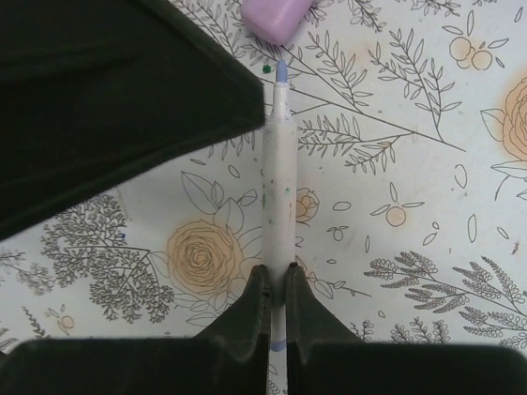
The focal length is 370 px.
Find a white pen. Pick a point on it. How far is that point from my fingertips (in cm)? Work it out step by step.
Where the fingertips would meet: pixel (281, 275), depth ≈ 14.9 cm
White pen: pixel (278, 223), depth ≈ 13.4 cm
Forward = object depth − fingertip depth = 13.4 − 14.9 = -1.5 cm
Right of the fingertips ≈ -0.1 cm
Down from the fingertips ≈ -2.1 cm
Distance = √(forward² + right² + down²) = √((-1.5)² + (-0.1)² + (-2.1)²) = 2.6 cm
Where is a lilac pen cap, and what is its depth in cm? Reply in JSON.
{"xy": [272, 18], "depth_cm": 14.8}
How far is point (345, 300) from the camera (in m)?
0.182
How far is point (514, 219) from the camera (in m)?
0.165
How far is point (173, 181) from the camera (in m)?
0.184
